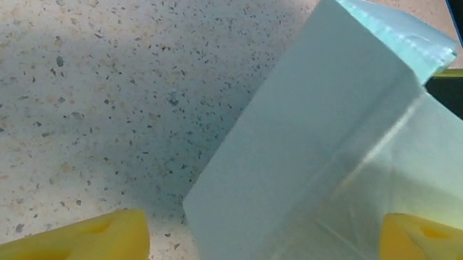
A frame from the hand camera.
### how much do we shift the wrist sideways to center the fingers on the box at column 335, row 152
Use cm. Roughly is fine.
Around 2 cm right.

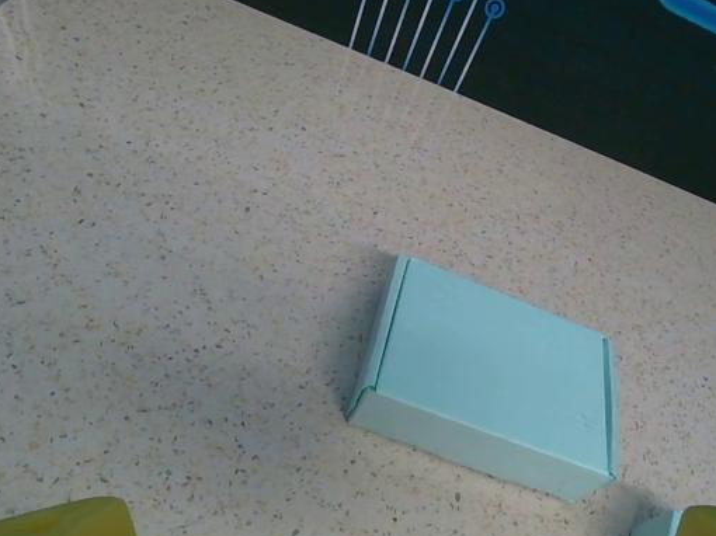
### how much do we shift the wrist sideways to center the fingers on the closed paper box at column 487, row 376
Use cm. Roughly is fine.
Around 5 cm right.

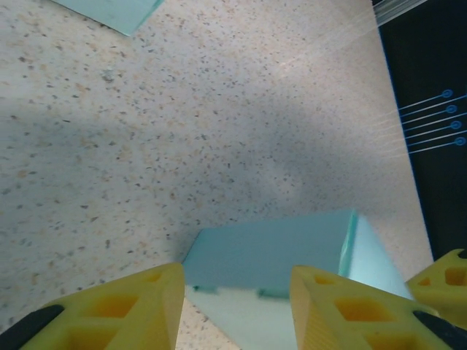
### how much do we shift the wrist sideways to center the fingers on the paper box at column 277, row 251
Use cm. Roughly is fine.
Around 2 cm right.

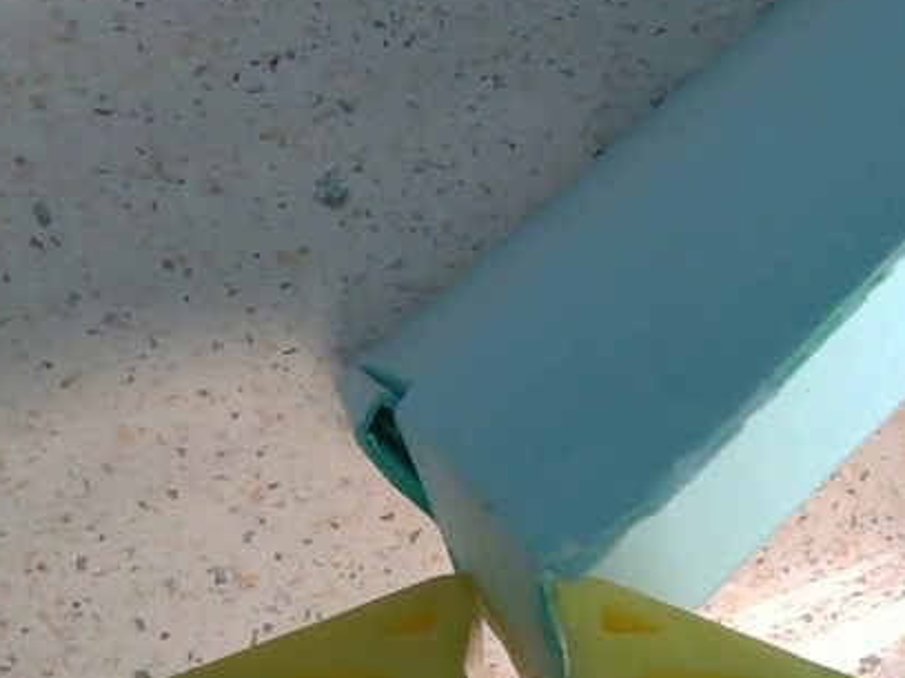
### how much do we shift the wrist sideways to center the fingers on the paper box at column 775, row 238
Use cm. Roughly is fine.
Around 3 cm right.

